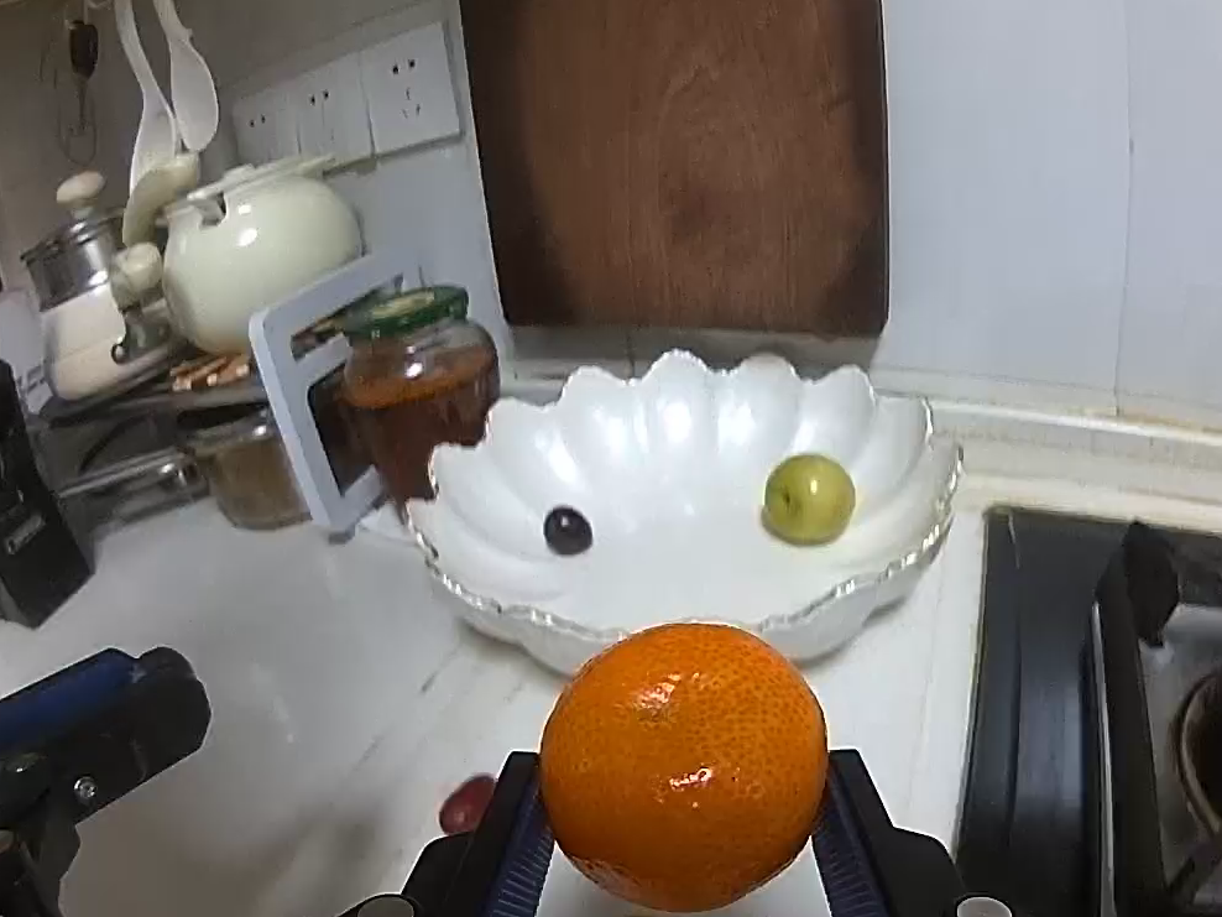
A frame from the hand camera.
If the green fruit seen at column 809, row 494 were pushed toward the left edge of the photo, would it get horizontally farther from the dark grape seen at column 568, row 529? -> no
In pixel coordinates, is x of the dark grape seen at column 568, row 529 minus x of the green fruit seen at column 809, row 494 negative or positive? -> negative
